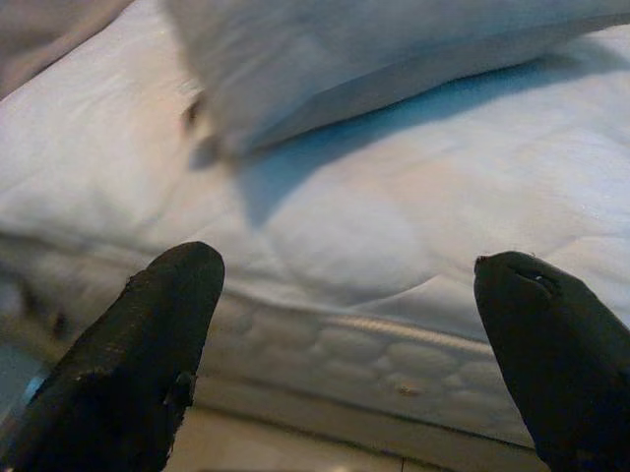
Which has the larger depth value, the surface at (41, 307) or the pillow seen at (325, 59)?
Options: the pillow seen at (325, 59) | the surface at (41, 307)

the surface at (41, 307)

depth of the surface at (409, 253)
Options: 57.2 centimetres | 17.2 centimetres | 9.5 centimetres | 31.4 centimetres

31.4 centimetres

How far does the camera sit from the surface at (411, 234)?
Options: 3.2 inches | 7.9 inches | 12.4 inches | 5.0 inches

12.4 inches

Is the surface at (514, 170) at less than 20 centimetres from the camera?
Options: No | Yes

No

